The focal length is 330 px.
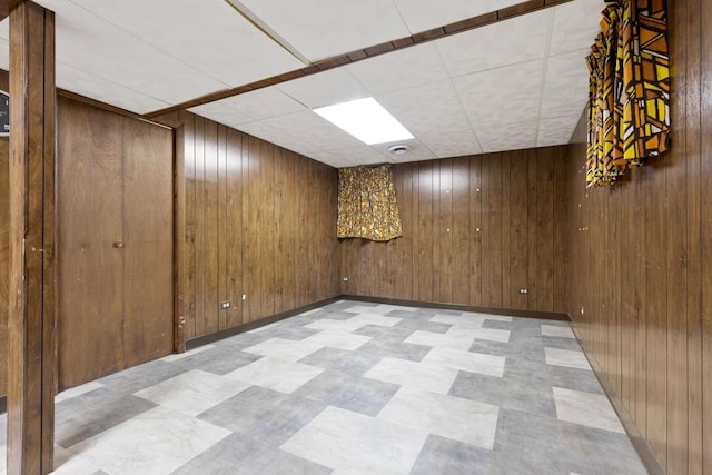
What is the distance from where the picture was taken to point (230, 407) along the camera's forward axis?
2498 millimetres

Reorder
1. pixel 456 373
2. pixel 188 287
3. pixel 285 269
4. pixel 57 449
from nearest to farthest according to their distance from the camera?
pixel 57 449, pixel 456 373, pixel 188 287, pixel 285 269

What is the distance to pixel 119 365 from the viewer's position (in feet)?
10.6

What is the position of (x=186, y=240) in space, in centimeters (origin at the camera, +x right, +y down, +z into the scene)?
(-195, 4, 377)

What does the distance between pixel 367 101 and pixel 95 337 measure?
3467 mm

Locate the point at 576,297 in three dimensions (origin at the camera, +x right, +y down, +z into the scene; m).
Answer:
(2.86, 0.78, 4.25)

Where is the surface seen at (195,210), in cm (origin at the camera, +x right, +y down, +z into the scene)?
(-190, -32, 388)

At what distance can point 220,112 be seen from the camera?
3717 millimetres

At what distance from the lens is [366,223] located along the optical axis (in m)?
6.57

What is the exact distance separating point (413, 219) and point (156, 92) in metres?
4.51

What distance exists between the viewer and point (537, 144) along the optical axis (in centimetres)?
504

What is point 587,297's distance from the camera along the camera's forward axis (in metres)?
3.49

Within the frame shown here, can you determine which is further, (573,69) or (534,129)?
(534,129)

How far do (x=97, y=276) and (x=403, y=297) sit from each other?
15.6ft

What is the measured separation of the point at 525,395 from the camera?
270 cm

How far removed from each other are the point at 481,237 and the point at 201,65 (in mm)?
4834

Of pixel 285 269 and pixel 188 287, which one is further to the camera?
pixel 285 269

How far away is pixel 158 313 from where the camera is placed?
3590 mm

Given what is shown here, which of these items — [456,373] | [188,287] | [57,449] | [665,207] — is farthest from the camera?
[188,287]

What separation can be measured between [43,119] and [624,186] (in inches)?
141

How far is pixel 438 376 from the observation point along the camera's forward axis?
307 cm

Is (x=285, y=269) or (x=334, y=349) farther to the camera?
(x=285, y=269)

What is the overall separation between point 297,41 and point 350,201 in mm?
4512
